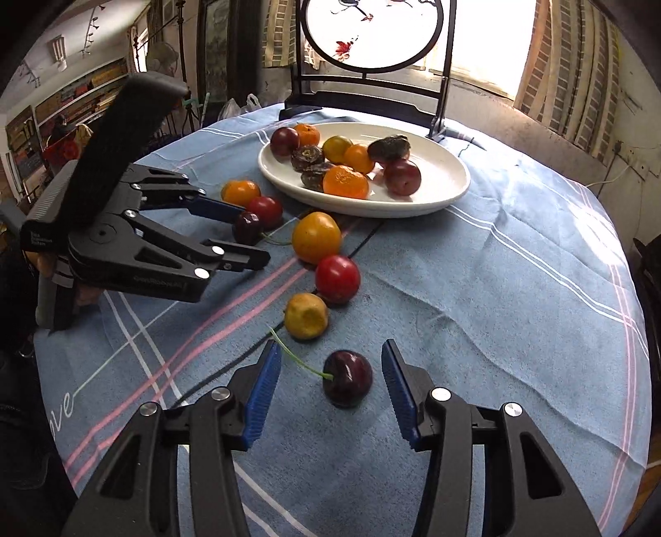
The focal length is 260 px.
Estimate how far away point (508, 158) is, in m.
0.420
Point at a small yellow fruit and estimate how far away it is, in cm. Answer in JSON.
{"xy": [306, 312], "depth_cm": 14.2}
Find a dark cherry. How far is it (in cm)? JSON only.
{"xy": [246, 230], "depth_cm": 19.4}
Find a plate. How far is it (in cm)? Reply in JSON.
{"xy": [446, 178], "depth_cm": 27.7}
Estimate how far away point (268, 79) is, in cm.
124.5
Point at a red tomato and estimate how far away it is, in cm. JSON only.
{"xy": [338, 274], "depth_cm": 15.7}
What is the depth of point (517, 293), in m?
0.178
